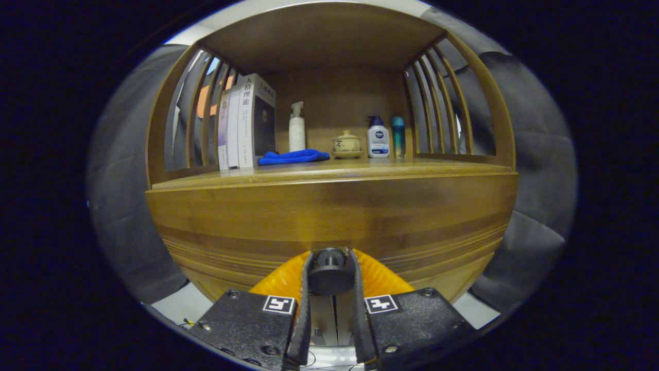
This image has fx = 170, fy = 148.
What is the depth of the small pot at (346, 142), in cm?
40.9
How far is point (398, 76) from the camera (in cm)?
40.5
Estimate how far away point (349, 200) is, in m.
0.12
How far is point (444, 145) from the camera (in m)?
0.30
